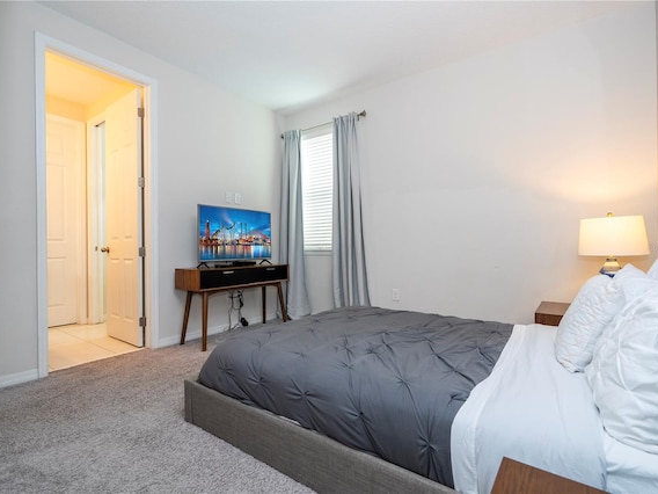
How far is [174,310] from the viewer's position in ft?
11.5

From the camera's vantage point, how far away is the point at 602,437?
938 mm

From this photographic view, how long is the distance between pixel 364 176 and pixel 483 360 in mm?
2900

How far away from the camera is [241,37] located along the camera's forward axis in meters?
2.99

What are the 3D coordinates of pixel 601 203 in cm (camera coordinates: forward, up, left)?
(287, 35, -216)

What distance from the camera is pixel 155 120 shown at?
331 centimetres

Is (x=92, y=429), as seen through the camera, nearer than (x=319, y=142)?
Yes

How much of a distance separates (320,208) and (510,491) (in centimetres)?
390

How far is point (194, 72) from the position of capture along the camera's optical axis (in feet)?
11.9

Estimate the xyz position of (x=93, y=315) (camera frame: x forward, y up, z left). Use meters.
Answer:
(4.48, -0.89, 3.06)

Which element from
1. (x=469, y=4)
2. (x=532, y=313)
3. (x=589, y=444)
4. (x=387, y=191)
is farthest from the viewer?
(x=387, y=191)

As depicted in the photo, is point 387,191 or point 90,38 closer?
point 90,38

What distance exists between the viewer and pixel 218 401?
1.71 m

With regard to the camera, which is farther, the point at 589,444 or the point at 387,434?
the point at 387,434

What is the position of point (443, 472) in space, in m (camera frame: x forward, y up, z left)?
(1.08, -0.69, -0.35)

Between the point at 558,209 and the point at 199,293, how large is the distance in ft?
10.9

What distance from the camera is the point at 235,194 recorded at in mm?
4093

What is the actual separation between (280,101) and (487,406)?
4080mm

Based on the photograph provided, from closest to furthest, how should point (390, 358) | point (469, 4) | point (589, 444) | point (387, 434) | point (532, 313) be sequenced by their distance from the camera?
1. point (589, 444)
2. point (387, 434)
3. point (390, 358)
4. point (469, 4)
5. point (532, 313)

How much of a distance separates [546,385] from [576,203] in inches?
92.0

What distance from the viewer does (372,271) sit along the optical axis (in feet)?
13.2

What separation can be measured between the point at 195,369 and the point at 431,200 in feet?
8.87

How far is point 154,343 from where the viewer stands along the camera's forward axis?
3.30m
